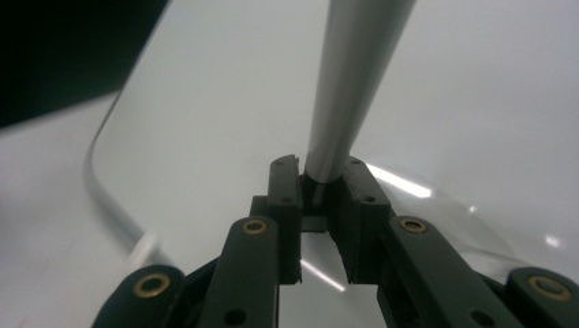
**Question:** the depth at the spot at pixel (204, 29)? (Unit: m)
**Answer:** 0.199 meters

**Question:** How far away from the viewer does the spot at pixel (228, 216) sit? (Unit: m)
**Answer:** 0.141 meters

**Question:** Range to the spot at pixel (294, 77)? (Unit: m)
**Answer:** 0.147 meters

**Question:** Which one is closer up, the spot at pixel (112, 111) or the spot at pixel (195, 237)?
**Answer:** the spot at pixel (195, 237)

